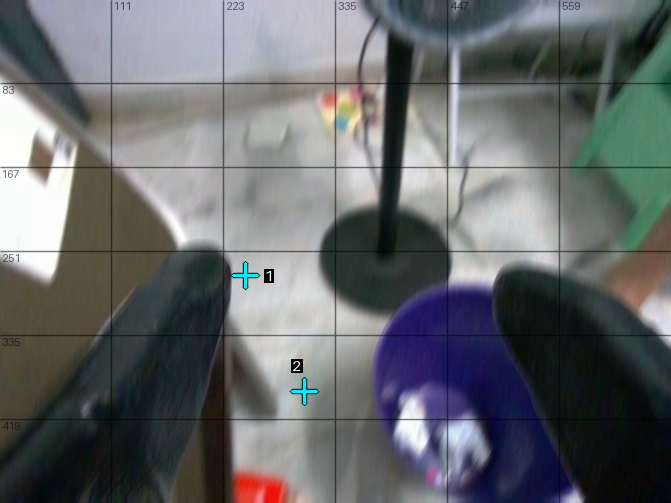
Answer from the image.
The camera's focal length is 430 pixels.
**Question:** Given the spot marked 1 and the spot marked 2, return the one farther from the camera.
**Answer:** The farther one is the spot marked 1.

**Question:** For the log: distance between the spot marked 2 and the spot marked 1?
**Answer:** Roughly 28.6 cm.

